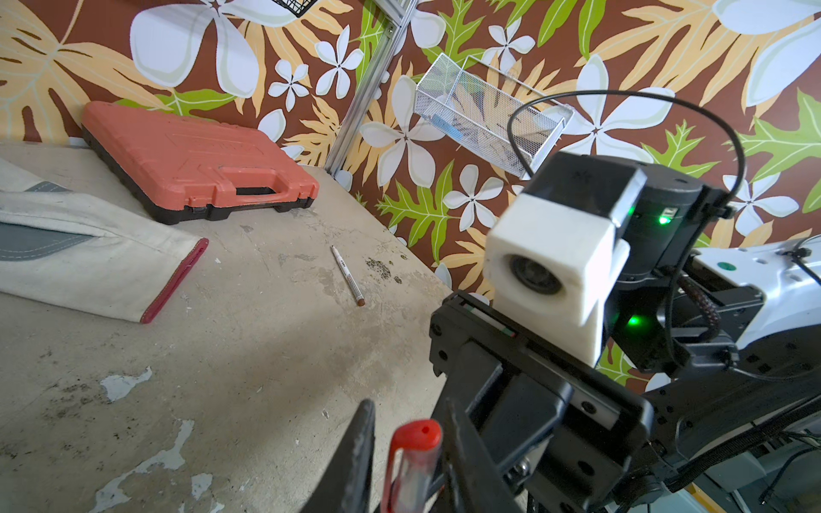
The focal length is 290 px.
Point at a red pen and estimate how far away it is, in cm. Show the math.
Pixel: (417, 437)
Edges: (387, 462), (433, 471)
Size in pixels = sqrt((433 - 387)^2 + (471 - 462)^2) = 47 px
Real size: about 1.3 cm
Distance = focal length * real size / size in pixels = 290 * 1.3 / 47 = 8.0 cm
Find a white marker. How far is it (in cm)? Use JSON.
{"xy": [349, 278], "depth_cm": 47.7}
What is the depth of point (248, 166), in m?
0.454
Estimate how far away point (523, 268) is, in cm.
9.4
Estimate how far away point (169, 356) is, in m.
0.259
